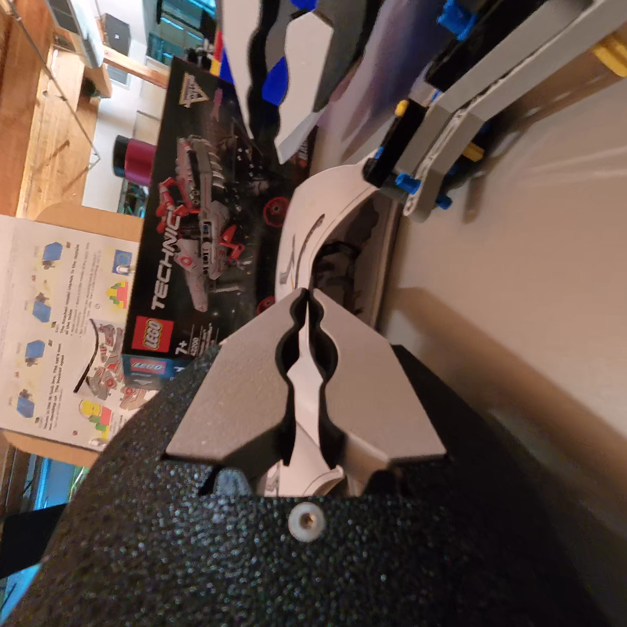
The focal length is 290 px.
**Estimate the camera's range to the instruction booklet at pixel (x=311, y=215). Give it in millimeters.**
191

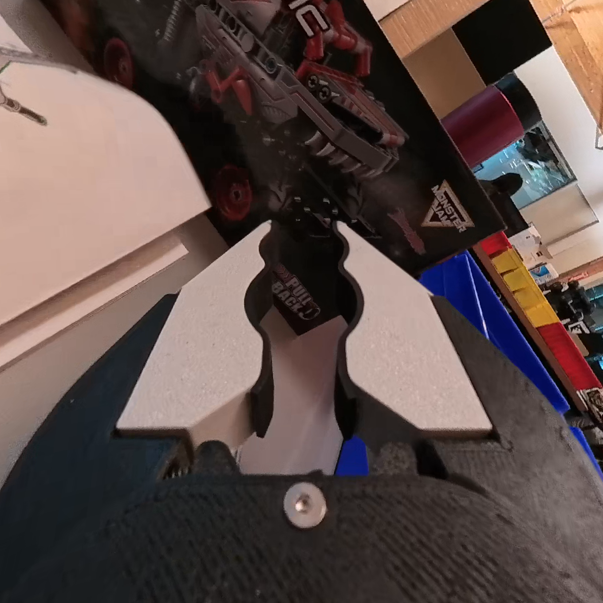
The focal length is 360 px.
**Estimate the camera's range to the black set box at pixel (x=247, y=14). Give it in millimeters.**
158

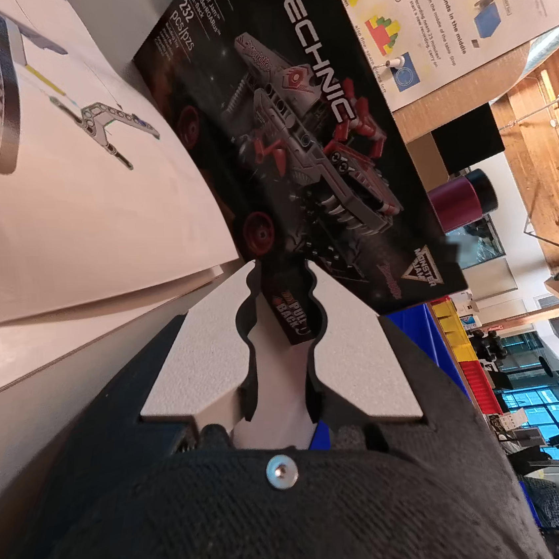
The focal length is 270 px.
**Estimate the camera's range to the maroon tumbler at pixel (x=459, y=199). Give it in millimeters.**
320

